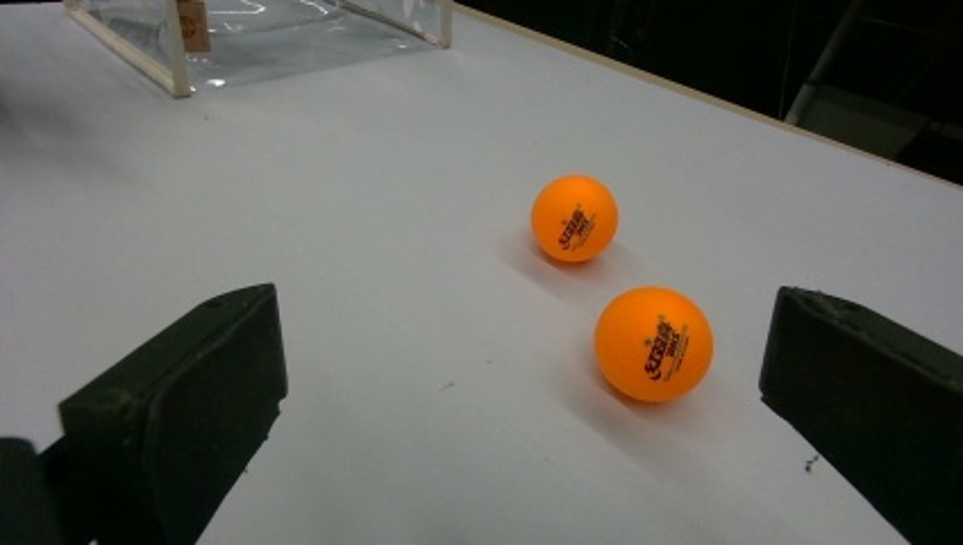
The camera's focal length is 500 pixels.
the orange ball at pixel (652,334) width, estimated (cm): 4
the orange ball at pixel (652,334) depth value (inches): 6
